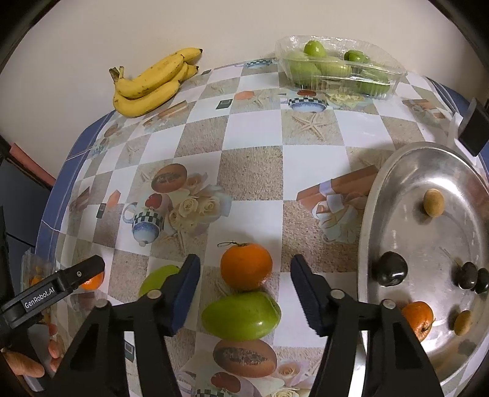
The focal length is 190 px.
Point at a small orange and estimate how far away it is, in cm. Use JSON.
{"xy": [245, 264], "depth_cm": 11.6}
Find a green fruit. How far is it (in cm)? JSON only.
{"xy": [248, 316], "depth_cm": 10.2}
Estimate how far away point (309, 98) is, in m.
0.20
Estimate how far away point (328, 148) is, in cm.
16.8
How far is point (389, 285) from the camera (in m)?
0.10
